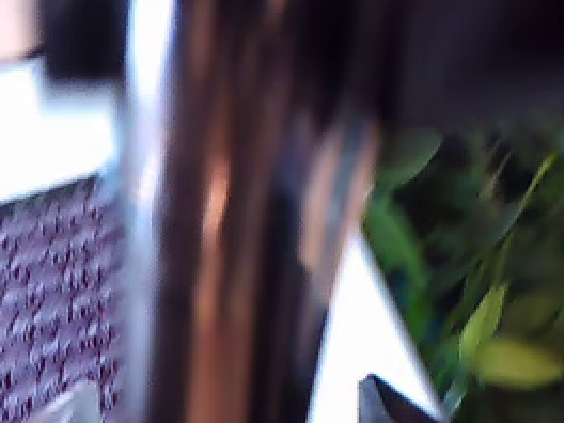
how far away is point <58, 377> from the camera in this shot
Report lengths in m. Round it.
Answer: Approximately 0.47 meters.
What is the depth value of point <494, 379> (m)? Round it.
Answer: Approximately 0.64 meters.
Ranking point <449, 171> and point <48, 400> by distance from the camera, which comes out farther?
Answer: Point <449, 171>.
